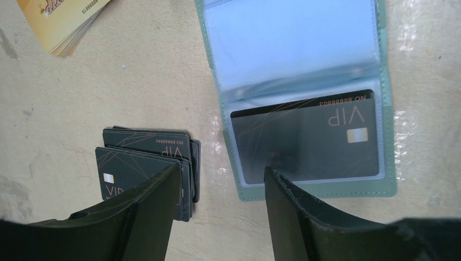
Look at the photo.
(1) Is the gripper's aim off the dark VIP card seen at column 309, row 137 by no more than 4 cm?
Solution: No.
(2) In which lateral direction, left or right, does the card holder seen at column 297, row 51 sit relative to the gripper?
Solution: Right.
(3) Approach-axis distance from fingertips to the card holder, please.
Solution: 4.5 cm.
